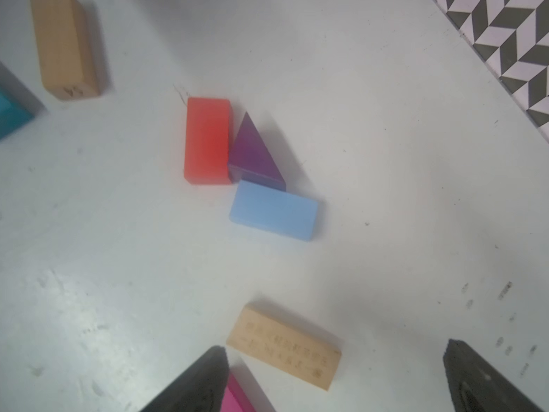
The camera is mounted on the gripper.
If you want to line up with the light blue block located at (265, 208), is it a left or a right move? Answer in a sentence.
Compared with the jaws, the light blue block located at (265, 208) is off to the left.

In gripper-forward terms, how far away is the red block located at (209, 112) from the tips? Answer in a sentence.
The axial distance from the jaws to the red block located at (209, 112) is 121 mm.

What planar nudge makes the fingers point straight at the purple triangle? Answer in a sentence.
For the TCP to aim directly at the purple triangle, the required in-plane correction is 44 mm left and 42 mm up.

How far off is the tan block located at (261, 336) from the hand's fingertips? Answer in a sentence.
From the fingertips, the distance to the tan block located at (261, 336) comes to 72 mm.

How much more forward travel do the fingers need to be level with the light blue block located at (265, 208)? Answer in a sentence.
The remaining forward travel before the fingers are even with the light blue block located at (265, 208) is 87 mm.

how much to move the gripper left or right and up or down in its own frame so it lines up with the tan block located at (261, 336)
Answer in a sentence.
The sideways and vertical offset from the gripper's axis to the tan block located at (261, 336) is 35 mm left and 48 mm down.

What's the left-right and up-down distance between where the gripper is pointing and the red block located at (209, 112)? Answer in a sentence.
The horizontal and vertical correction to target the red block located at (209, 112) is 77 mm left and 71 mm up.

